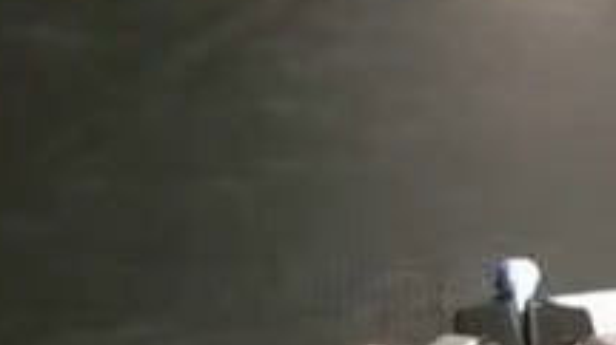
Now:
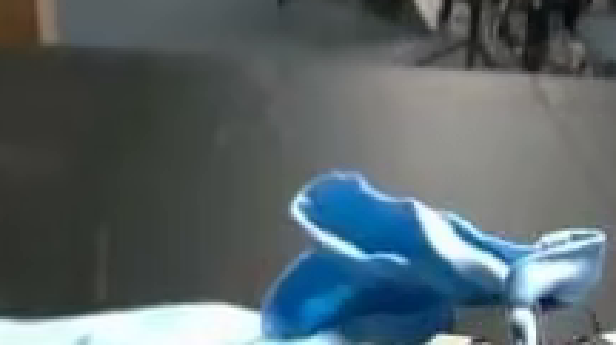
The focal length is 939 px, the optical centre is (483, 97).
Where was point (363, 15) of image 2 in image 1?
out of view
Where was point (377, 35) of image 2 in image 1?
out of view
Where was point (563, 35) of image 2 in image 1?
out of view
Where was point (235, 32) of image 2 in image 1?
out of view
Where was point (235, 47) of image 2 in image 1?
out of view
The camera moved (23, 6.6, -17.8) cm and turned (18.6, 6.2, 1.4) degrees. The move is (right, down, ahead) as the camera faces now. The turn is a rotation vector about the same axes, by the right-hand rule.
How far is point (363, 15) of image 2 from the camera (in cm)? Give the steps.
Match in image 1: out of view, so can't triangulate
Estimated depth ≈ 337.9 cm
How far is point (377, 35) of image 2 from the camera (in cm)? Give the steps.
Match in image 1: out of view, so can't triangulate
Estimated depth ≈ 319.4 cm
